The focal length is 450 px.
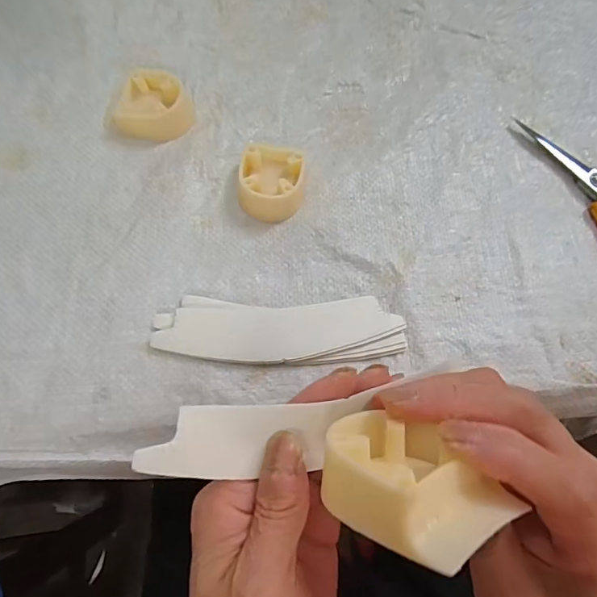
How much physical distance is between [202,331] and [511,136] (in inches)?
11.14

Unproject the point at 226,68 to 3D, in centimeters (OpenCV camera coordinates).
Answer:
(-5.9, -18.7, 36.9)

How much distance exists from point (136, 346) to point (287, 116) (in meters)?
0.209

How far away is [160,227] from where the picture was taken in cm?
31.5

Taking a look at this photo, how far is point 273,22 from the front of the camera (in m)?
0.390

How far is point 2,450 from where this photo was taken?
264mm

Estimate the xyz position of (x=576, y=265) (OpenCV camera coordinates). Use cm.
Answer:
(19.9, -2.4, 31.9)

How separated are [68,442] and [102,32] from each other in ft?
1.075

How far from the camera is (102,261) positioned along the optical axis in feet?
1.008

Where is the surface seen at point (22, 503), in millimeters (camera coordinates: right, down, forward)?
(-546, 405, 879)

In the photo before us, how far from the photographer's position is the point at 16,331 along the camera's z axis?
0.286 m

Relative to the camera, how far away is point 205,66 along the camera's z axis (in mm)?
370

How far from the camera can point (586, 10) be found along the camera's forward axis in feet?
1.342

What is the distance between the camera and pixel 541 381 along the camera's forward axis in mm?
294

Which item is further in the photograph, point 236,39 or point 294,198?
point 236,39

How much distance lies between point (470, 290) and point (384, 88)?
18.3 cm

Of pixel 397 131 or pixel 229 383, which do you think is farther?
pixel 397 131

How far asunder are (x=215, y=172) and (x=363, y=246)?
12.2 cm

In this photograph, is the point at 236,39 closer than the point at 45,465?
No

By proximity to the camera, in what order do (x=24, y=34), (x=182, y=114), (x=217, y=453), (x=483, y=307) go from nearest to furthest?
(x=217, y=453), (x=483, y=307), (x=182, y=114), (x=24, y=34)

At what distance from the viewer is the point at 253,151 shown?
1.065 feet

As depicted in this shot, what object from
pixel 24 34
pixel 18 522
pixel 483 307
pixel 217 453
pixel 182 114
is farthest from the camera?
pixel 18 522

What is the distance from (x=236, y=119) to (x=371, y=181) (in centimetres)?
11.5
